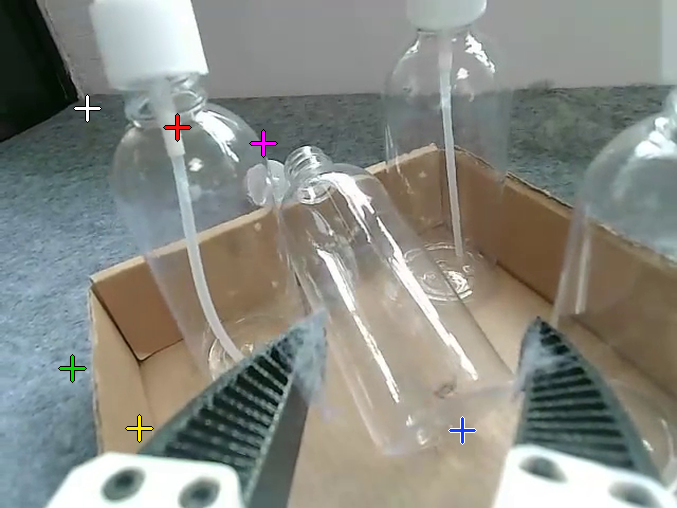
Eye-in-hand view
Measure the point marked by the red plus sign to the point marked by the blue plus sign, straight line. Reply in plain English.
My estimate is 4.7 in.

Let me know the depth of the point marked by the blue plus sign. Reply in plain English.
Close to 5.8 in.

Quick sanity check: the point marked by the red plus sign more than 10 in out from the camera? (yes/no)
no

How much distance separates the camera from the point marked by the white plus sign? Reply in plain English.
Estimated at 18.1 in.

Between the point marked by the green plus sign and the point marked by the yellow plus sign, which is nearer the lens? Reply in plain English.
The point marked by the yellow plus sign.

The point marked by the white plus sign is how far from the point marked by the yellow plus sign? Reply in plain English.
It comes to 16.0 in.

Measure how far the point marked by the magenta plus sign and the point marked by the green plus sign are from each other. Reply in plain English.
I get 7.5 in.

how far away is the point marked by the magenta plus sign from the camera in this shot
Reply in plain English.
I'd estimate 13.1 in.

